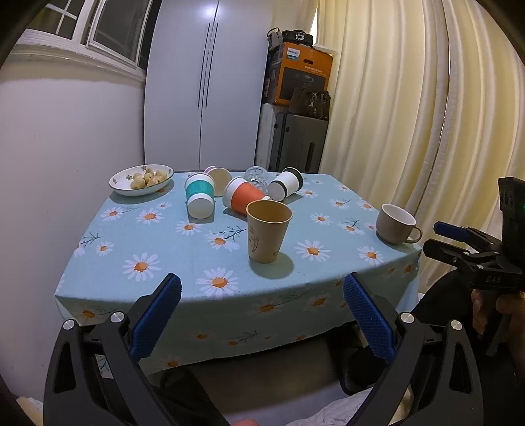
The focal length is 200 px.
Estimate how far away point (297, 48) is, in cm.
109.9
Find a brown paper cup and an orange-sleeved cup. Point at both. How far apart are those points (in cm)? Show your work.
Brown paper cup: pixel (278, 213), depth: about 33.1 cm
Orange-sleeved cup: pixel (239, 193), depth: about 42.5 cm
Offset across the image: about 8.7 cm
Depth offset = 42.5 - 33.1 = 9.4 cm
Distance = sqrt(offset across the image^2 + depth offset^2) = sqrt(8.7^2 + 9.4^2) = 12.8 cm
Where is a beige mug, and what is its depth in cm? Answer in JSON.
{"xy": [394, 223], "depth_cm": 39.0}
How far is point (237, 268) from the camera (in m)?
0.314
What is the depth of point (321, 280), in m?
0.313
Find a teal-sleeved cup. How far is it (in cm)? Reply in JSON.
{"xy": [199, 187], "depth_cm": 41.2}
